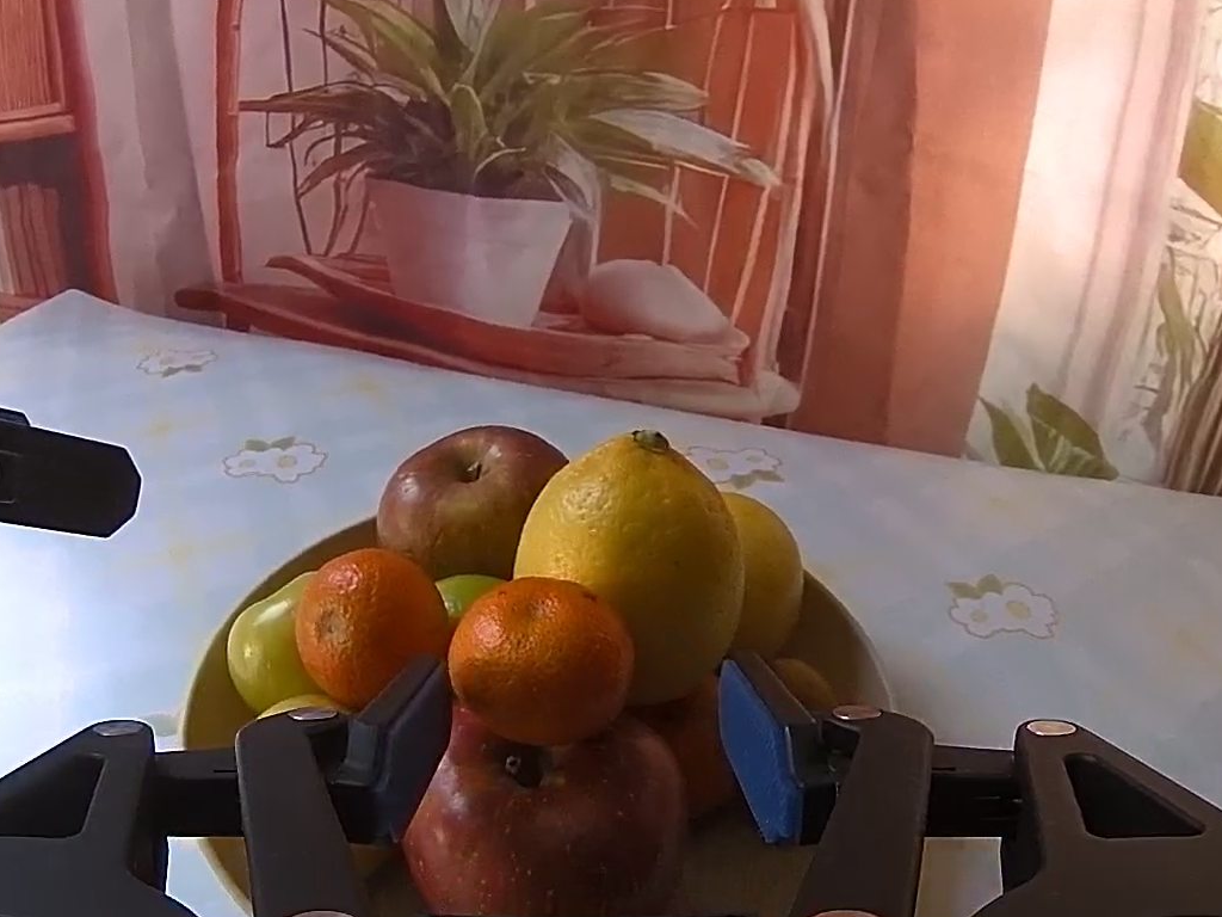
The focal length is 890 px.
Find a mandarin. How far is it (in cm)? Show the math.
Location: (541, 659)
Edges: (447, 653), (633, 671)
Apparent span = sqrt((633 - 447)**2 + (671 - 653)**2) = 187 px
True span ~ 3.6 cm
Depth = focal length * true span / apparent span = 890 * 3.6 / 187 = 17.1 cm
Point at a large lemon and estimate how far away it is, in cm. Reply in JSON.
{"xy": [634, 561], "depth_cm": 18.5}
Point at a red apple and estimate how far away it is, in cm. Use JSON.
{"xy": [550, 818], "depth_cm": 16.0}
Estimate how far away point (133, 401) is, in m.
0.42
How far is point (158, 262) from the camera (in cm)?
62.2
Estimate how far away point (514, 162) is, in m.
0.50
